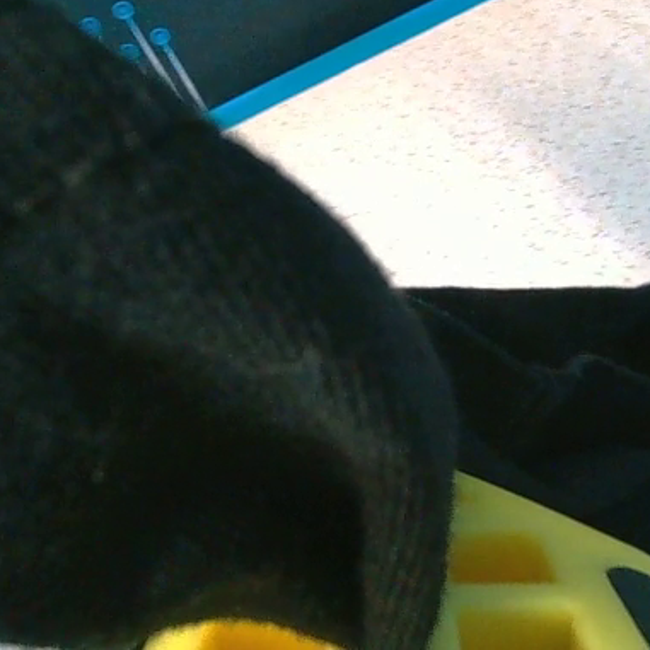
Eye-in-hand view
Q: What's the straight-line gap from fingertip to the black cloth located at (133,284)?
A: 2.4 inches.
